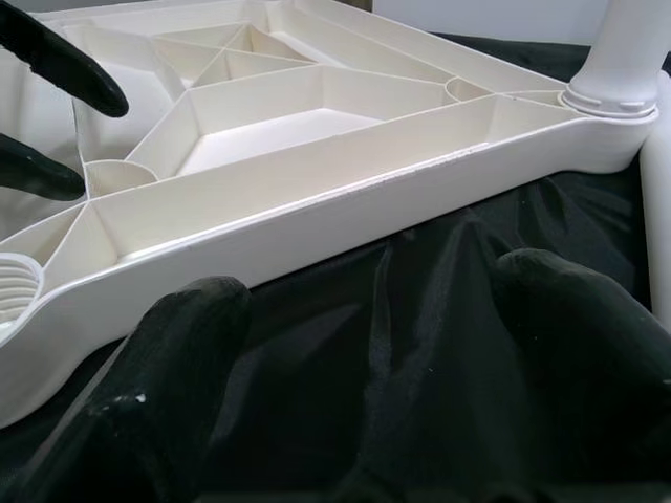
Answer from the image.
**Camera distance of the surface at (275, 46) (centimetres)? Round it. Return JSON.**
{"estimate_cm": 35}

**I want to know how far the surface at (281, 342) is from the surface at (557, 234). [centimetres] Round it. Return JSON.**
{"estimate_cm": 13}

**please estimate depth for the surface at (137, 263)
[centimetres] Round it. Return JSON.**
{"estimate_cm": 12}

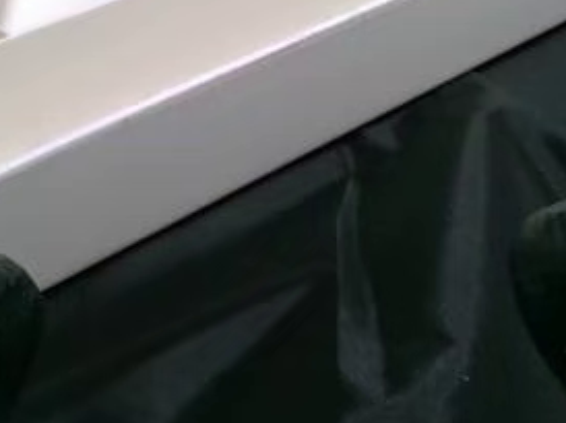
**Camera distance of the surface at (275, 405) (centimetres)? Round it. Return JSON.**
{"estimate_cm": 14}

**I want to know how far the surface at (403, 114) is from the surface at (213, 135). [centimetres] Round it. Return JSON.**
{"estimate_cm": 6}

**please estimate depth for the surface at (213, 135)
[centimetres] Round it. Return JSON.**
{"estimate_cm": 16}

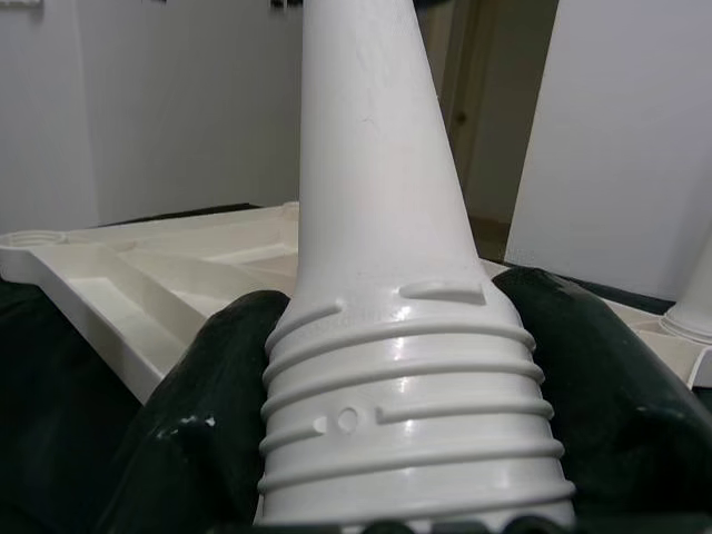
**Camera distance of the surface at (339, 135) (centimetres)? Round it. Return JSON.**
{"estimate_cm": 8}

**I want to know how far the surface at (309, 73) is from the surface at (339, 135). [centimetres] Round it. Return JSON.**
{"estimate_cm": 2}

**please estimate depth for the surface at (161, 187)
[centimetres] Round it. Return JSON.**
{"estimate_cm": 81}

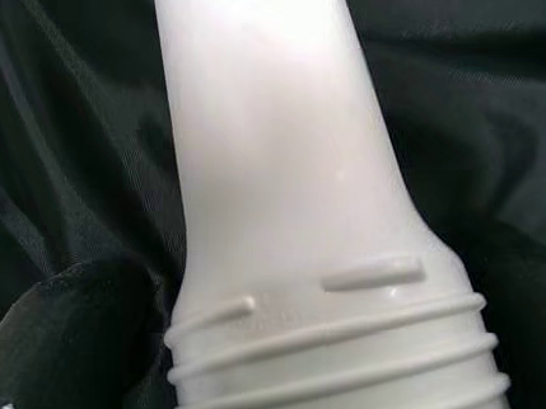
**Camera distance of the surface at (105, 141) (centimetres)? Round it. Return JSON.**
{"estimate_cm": 10}

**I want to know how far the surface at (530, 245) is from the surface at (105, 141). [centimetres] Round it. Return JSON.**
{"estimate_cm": 8}

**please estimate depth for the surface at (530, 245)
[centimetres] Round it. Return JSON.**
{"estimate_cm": 8}

